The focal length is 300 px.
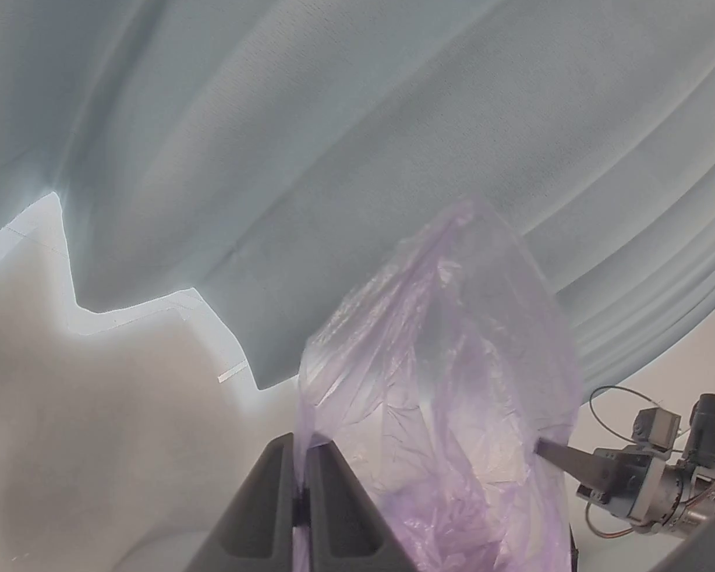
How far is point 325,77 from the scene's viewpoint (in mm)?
161

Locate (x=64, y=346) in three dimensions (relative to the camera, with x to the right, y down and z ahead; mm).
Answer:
(-268, 59, 194)

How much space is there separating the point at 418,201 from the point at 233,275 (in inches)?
7.38

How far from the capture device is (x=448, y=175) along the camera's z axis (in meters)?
0.216

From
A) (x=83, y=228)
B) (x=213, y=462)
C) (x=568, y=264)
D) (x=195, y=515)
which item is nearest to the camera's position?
(x=83, y=228)

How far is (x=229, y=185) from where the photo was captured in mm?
203

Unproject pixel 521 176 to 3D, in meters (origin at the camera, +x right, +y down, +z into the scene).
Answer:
(0.121, -0.077, 0.204)

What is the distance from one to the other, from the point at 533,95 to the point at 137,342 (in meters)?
0.422

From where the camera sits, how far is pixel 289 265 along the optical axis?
0.265 meters

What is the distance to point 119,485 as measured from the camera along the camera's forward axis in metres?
0.178

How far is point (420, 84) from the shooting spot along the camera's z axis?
20.1cm

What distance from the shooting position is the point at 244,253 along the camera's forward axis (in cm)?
27.3

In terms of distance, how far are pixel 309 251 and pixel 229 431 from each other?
23.7 cm

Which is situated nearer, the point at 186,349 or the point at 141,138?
the point at 141,138

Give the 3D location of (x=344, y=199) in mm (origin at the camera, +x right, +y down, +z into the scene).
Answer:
(-9, -69, 237)

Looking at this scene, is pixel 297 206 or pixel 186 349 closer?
pixel 297 206

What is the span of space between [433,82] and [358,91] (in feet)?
0.188

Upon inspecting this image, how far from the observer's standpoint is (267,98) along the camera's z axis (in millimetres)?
149

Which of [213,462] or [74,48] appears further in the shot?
[213,462]

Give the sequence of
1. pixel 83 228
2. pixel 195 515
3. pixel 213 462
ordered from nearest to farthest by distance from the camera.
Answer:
1. pixel 83 228
2. pixel 195 515
3. pixel 213 462

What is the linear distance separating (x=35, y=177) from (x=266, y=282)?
0.827ft

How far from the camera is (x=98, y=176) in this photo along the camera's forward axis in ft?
0.578

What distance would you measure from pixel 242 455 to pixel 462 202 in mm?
351
